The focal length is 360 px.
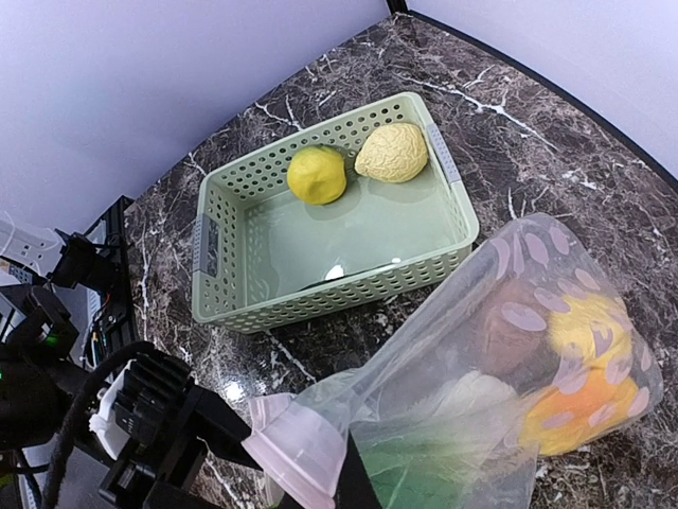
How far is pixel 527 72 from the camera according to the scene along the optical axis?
431mm

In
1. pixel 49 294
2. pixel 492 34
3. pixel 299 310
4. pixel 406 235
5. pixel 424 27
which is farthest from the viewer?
pixel 424 27

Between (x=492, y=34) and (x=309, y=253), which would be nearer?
(x=309, y=253)

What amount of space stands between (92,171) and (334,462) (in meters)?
0.77

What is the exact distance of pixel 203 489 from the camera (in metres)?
0.36

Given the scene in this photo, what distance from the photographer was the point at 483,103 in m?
0.44

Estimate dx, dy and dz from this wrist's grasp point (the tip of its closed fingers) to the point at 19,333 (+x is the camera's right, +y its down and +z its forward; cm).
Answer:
(-22.1, 0.4, 9.6)

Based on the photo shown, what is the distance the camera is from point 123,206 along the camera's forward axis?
2.248ft

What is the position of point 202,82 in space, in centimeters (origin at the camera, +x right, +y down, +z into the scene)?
(-23.8, -32.6, 60.5)

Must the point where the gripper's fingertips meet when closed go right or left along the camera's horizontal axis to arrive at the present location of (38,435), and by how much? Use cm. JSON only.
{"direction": "left", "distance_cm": 17.2}

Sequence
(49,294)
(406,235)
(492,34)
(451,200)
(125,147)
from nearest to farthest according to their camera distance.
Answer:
(49,294)
(451,200)
(406,235)
(492,34)
(125,147)

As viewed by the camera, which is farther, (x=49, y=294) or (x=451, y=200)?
(x=451, y=200)

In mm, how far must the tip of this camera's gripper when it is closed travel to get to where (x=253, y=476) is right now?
326

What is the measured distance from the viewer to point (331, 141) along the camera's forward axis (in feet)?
1.42

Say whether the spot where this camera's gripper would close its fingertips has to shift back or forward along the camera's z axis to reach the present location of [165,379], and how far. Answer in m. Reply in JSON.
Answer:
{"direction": "forward", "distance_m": 0.043}

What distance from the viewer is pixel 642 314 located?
25.9cm

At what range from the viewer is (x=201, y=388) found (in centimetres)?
21.3

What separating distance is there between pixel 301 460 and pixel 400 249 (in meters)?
0.34

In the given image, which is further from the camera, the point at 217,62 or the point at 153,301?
the point at 217,62

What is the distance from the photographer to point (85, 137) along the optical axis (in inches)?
22.30

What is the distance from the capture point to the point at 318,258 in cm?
43.0

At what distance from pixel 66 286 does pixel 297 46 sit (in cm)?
60.2

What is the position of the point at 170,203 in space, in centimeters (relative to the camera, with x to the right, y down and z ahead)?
(-28.7, -9.4, 61.0)

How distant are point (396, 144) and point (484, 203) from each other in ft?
0.39

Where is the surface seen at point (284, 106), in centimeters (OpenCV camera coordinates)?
(-7.8, -26.0, 59.7)

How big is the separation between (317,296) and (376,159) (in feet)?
0.54

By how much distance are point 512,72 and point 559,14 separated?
124 millimetres
